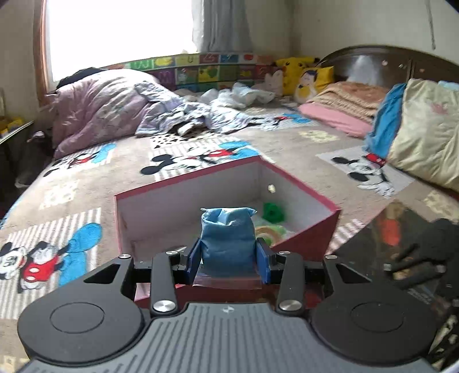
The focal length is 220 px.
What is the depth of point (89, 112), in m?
0.873
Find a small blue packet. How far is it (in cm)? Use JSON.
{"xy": [228, 229], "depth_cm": 14.9}
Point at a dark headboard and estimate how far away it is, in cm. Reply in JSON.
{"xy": [386, 66], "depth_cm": 89.7}
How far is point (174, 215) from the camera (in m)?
0.375
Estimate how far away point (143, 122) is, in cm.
94.4
